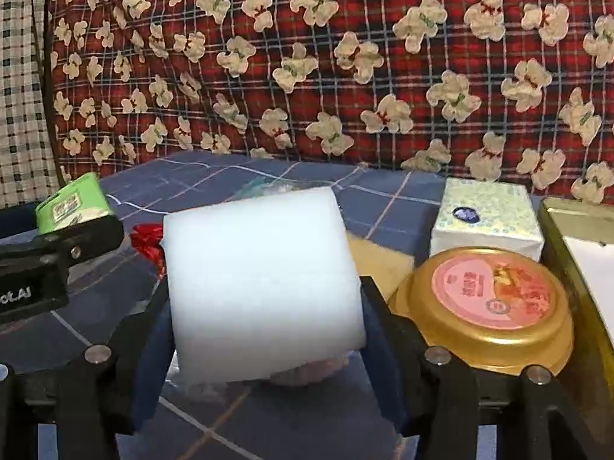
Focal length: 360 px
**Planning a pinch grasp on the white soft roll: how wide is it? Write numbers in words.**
Two inches

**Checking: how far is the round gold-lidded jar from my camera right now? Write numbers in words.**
Six inches

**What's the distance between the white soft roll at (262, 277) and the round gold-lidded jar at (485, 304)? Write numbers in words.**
Five inches

